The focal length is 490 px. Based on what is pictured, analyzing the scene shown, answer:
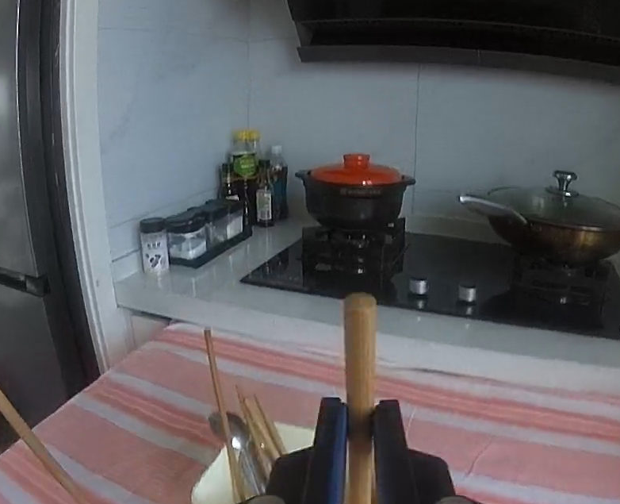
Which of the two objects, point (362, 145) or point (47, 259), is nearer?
point (47, 259)

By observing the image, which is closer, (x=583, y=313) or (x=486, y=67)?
(x=583, y=313)

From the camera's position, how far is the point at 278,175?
1299 mm

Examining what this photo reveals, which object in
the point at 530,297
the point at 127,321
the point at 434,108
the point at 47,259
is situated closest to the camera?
the point at 530,297

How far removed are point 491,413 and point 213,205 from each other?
77.7 cm

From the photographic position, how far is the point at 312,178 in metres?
0.98

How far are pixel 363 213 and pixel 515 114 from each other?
484mm

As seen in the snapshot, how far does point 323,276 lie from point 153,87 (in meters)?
0.54

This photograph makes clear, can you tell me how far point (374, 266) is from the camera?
38.11 inches

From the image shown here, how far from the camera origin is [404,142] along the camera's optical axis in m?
1.21

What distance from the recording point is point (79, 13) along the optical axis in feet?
2.40

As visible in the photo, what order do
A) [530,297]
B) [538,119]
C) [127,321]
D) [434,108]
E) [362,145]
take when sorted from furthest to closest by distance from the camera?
[362,145], [434,108], [538,119], [127,321], [530,297]

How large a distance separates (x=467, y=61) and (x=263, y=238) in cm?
64.2

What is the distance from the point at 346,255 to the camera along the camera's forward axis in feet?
3.26

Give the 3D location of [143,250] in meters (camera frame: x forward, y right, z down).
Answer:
(0.954, -0.339, -0.006)

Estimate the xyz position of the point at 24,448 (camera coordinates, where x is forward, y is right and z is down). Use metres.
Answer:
(0.534, -0.391, 0.252)

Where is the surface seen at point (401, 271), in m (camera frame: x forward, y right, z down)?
(0.970, 0.184, 0.038)

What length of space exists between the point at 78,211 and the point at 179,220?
23.2cm

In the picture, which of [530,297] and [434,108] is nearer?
[530,297]

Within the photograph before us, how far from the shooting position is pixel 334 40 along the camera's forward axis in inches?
43.79

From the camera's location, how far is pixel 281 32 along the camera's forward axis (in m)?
1.25

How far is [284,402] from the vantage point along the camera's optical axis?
2.149 ft

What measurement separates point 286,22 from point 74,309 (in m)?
0.91
